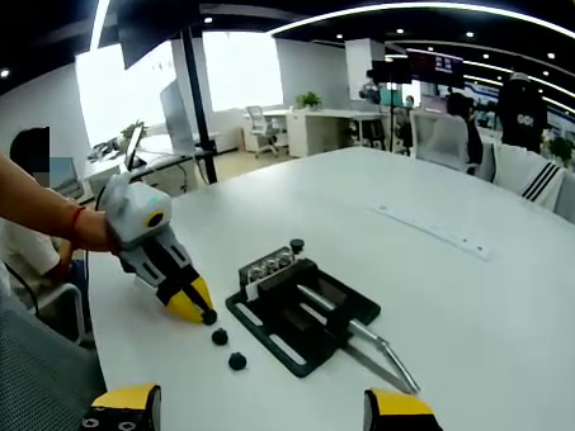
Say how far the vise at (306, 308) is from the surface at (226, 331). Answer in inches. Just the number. 3.9
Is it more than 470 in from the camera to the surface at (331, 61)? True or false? False.
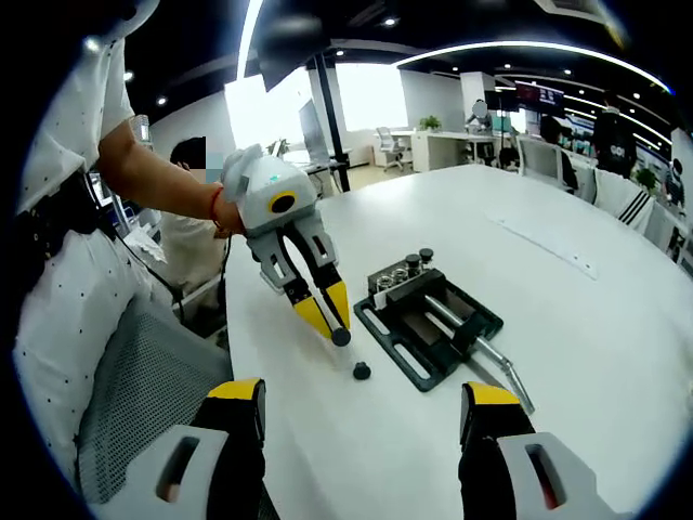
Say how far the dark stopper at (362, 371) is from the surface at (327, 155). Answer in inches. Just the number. 28.4
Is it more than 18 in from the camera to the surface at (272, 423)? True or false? False.
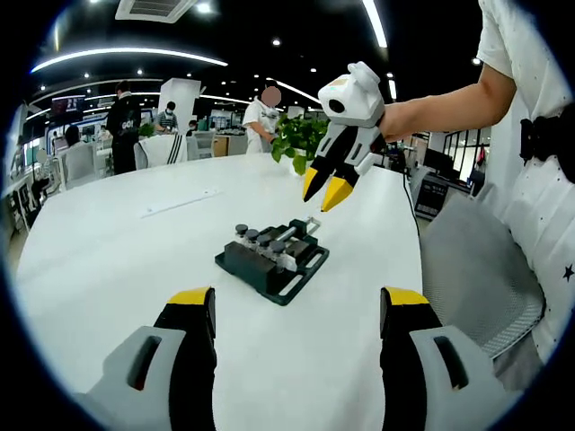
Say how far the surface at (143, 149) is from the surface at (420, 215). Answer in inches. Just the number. 135.4
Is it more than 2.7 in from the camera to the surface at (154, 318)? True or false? True.
